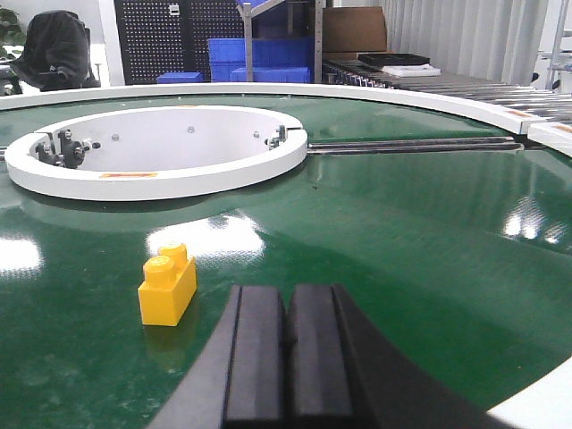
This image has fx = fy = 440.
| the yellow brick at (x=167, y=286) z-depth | 15 inches |
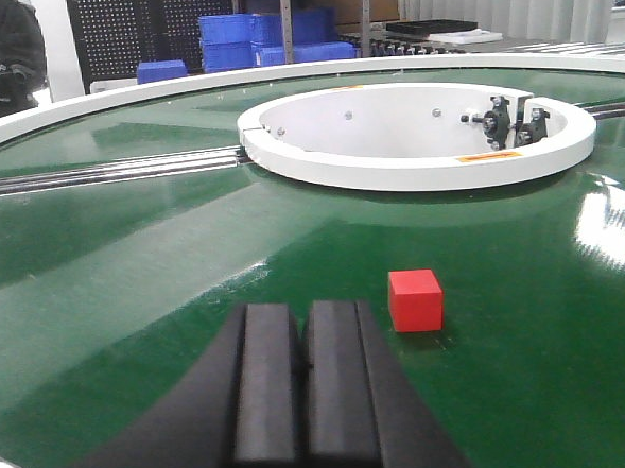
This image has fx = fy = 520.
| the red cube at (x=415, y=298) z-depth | 16 inches |
